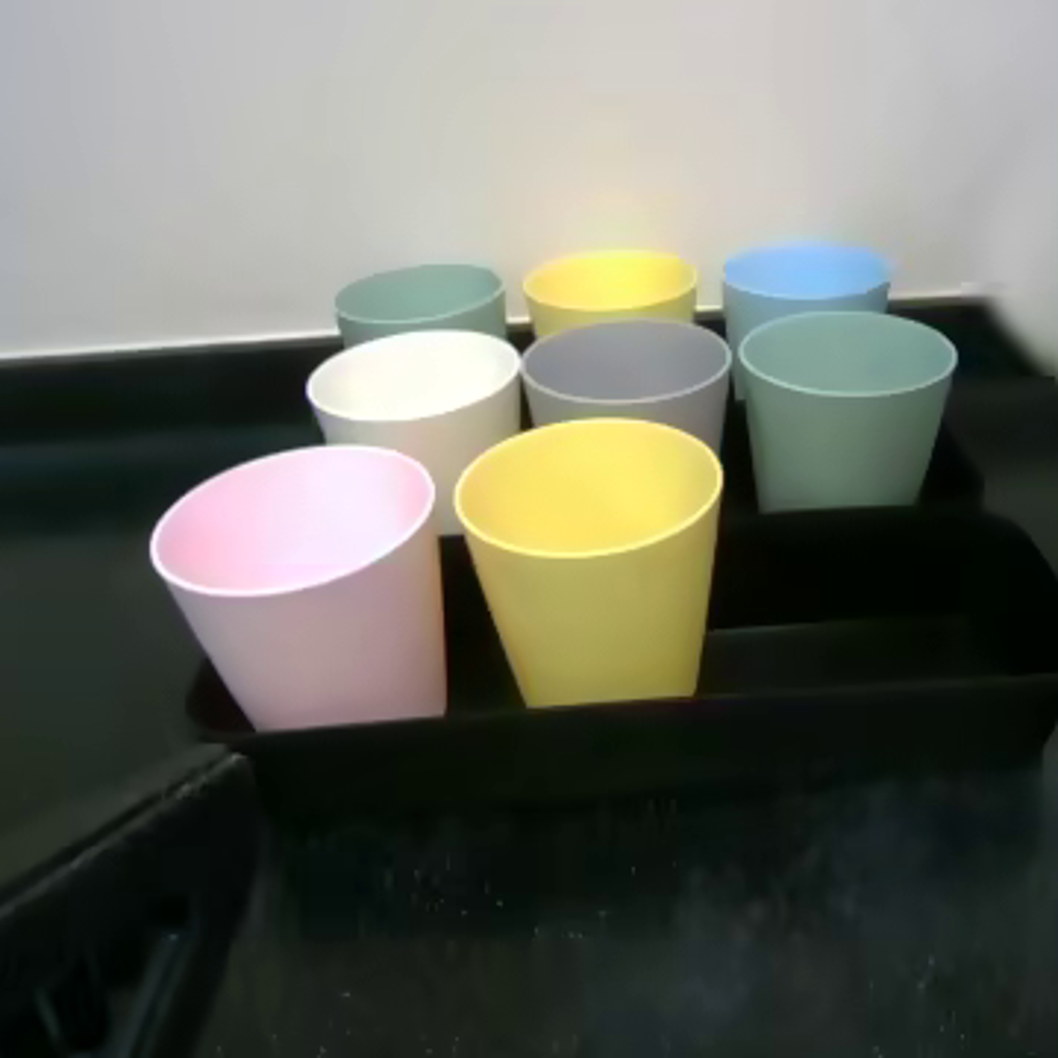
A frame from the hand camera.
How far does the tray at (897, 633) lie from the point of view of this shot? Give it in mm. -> 336 mm.
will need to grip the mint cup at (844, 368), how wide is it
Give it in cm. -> 6.7 cm.
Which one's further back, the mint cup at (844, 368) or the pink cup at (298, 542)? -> The mint cup.
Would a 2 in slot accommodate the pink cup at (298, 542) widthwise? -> No.
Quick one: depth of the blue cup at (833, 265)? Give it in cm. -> 44.3 cm.
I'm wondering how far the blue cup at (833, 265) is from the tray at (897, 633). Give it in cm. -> 19.2 cm.
